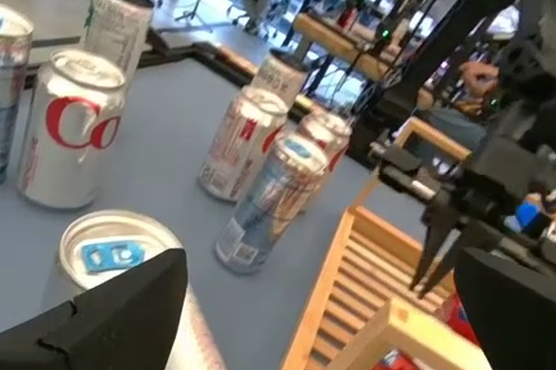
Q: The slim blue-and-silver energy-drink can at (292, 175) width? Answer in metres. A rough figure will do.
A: About 0.05 m
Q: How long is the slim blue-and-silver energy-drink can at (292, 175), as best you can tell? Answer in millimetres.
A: About 142 mm
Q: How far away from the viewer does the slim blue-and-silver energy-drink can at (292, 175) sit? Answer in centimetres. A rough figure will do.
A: About 34 cm
